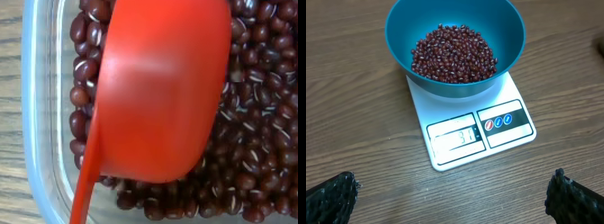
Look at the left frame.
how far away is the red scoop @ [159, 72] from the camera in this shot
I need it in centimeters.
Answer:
approx. 9.4 centimeters
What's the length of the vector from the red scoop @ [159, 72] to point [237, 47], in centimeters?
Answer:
approx. 5.8 centimeters
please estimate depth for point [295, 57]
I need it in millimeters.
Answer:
approx. 144 millimeters
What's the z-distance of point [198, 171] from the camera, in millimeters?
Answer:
approx. 138 millimeters
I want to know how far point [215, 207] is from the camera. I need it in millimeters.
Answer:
approx. 137 millimeters
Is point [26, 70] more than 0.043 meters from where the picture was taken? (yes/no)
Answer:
yes
